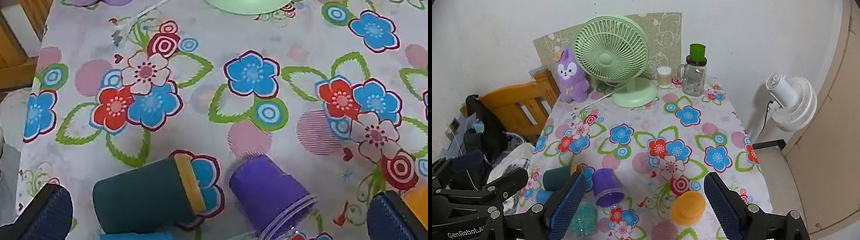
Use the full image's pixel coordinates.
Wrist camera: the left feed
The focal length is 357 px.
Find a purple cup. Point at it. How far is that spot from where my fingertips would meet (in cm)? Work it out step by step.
Where the fingertips would meet: pixel (217, 177), depth ≈ 13.1 cm
Purple cup: pixel (269, 202), depth ≈ 32.3 cm
Ahead = object depth - fingertip depth = 32.3 - 13.1 = 19.2 cm
Right of the fingertips ≈ 5.0 cm
Down from the fingertips ≈ 7.7 cm
Distance = √(ahead² + right² + down²) = √(19.2² + 5.0² + 7.7²) = 21.3 cm
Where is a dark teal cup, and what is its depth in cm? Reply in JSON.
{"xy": [141, 200], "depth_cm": 33.9}
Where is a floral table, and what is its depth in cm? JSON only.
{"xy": [417, 40], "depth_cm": 52.7}
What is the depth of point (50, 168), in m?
0.416
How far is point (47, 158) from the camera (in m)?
0.424
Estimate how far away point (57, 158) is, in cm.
42.4
